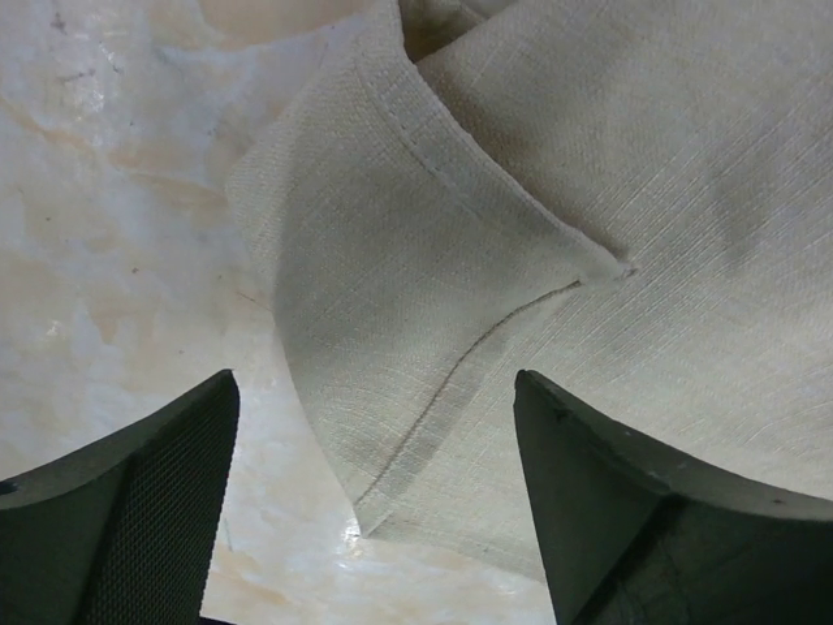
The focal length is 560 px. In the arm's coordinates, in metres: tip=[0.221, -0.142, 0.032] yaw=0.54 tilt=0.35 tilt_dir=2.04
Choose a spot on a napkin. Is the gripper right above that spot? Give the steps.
Napkin: pixel (427, 363)
Where the gripper would land: (374, 347)
Offset right in the picture: about 0.016 m
Offset up in the picture: about -0.008 m
Picture right, in the arm's axes = (cos(yaw), sin(yaw)) = (cos(0.54), sin(0.54)) = (0.858, 0.514)
Picture up, in the arm's axes = (-sin(yaw), cos(yaw)) = (-0.514, 0.858)
Move = offset right * picture right + offset up * picture up = 0.016 * (0.858, 0.514) + (-0.008) * (-0.514, 0.858) = (0.018, 0.001) m
Goal = tip + move = (0.221, -0.142) + (0.018, 0.001) = (0.239, -0.141) m
Distance to move = sqrt(0.018^2 + 0.001^2) = 0.018 m
Lined up (within 0.02 m)? 0.018 < 0.02, so yes
